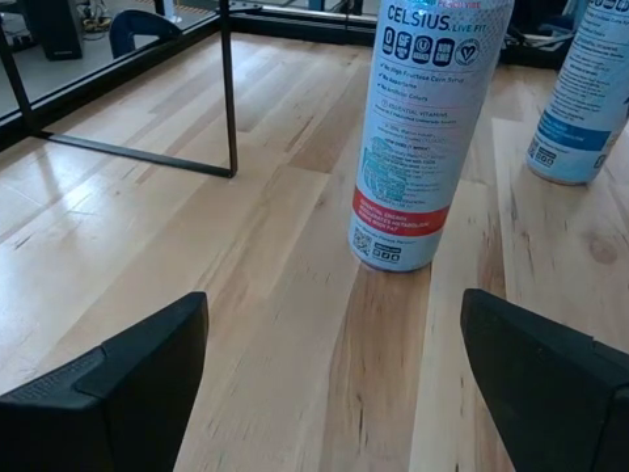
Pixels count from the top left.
**Question:** Looking at the image, does the blue canned beverage at pixel [628, 30] sit to the right of the end effector? Answer yes or no.
**Answer:** yes

**Question:** Checking: how far is the blue canned beverage at pixel [628, 30] from my camera right now? Answer in a sentence.
**Answer:** The z-distance from the camera to the blue canned beverage at pixel [628, 30] is 27.8 cm.

**Question:** In the gripper's own coordinates, how far up or down is the blue canned beverage at pixel [628, 30] from its approach axis? Answer in a sentence.
**Answer:** Measured in the wrist cam image, the blue canned beverage at pixel [628, 30]'s vertical distance from the end effector's aim line is 9.0 cm up.

